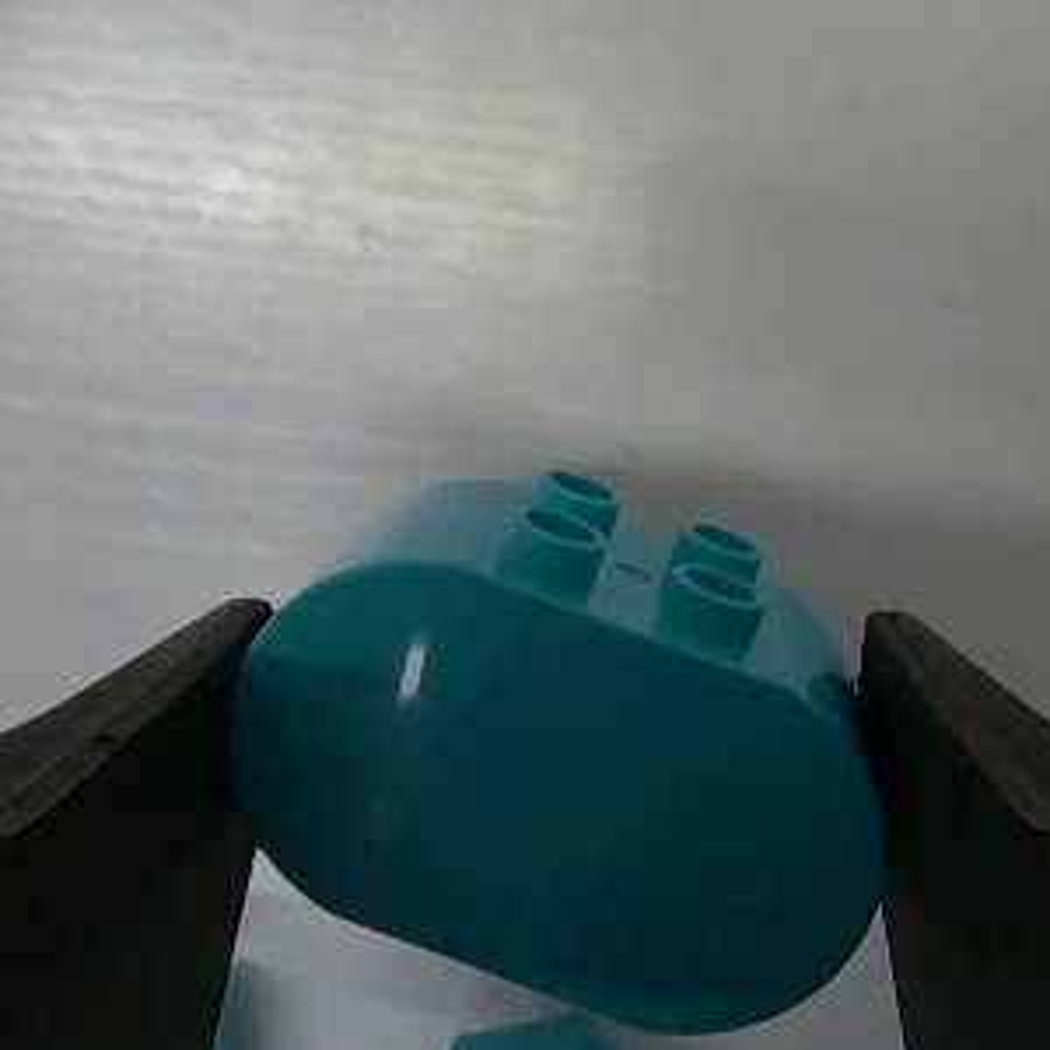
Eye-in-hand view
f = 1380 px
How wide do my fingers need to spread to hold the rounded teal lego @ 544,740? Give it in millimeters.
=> 59 mm
